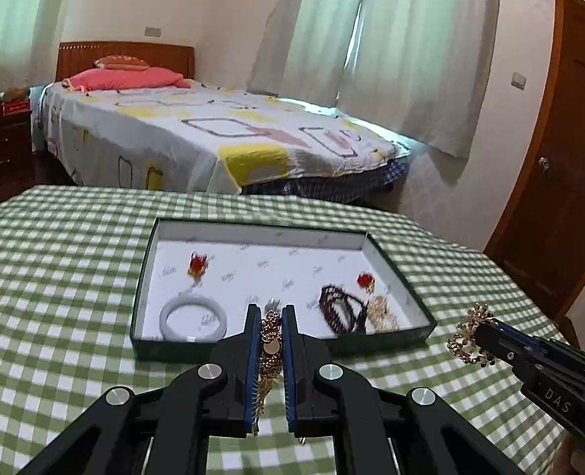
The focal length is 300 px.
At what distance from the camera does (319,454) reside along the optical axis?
0.194 m

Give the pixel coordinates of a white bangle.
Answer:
(193,318)

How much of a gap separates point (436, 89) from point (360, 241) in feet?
4.764

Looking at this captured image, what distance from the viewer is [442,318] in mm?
387

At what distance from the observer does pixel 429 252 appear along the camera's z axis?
0.565 m

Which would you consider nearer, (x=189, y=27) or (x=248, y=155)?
(x=248, y=155)

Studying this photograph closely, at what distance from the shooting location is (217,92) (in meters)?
1.851

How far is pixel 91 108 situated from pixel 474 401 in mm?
1422

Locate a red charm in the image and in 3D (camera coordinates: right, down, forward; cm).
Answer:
(198, 263), at (-11.4, 3.2, 34.8)

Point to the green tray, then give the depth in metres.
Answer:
(156, 263), 0.346 metres

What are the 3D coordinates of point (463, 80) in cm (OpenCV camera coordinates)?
(96.7, -87.1, 127.9)

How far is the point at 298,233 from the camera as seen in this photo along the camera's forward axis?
0.448 meters

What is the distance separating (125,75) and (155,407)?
2.241 meters

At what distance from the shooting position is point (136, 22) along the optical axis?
1796mm

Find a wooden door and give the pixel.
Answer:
(584,162)

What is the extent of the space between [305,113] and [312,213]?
4.092ft

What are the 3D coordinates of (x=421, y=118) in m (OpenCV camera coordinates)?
(0.767, -0.692, 1.528)

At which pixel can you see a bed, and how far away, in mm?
(199, 133), 684 mm

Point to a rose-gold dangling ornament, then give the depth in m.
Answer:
(270,348), 0.123 m

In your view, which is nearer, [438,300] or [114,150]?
[438,300]

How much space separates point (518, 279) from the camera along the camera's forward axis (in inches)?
58.42

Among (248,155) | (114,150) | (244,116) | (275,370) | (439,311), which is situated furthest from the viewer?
(244,116)

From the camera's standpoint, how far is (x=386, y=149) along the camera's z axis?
1458mm
